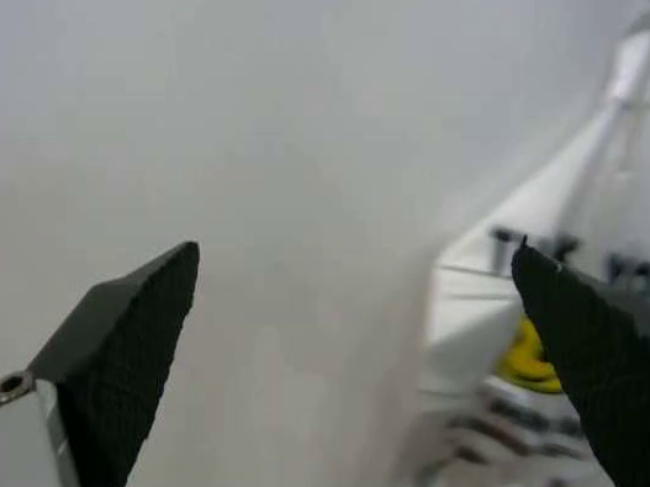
Question: Hey, which is nearer the camera, pixel <167, 237> or pixel <363, 350>?
Answer: Pixel <167, 237>

Question: Estimate the distance from the camera to pixel <475, 175>. (Unit: centimeters)
Answer: 36.2 cm

Question: Pixel <592, 175> is how far from the camera, in centimeters?
Answer: 37.6 cm

Question: At what distance from the camera does pixel <421, 120> appear, in centimeters?
Answer: 34.0 cm

